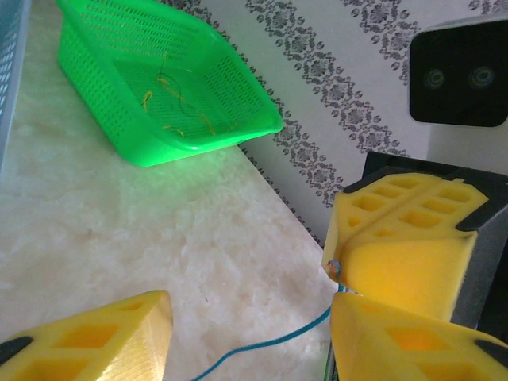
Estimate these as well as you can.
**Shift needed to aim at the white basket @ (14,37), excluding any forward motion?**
22.0 cm left and 7.6 cm up

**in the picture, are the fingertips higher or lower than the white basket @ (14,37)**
lower

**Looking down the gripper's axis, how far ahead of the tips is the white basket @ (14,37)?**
25.1 cm

